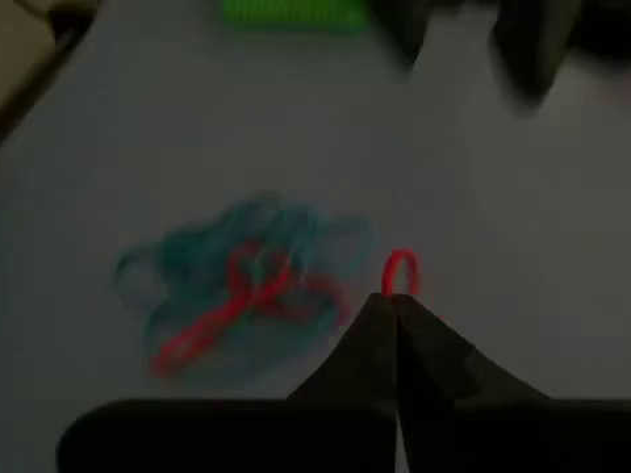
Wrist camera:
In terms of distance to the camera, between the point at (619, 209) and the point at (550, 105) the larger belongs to the point at (550, 105).
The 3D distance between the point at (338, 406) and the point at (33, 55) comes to 377 mm.
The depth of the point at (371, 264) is 235 mm.
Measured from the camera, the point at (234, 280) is 218 mm away.
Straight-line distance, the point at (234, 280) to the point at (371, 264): 73 mm.
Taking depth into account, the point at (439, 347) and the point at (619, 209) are 291 mm apart.
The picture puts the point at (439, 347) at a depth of 73 mm.
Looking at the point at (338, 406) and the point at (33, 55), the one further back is the point at (33, 55).
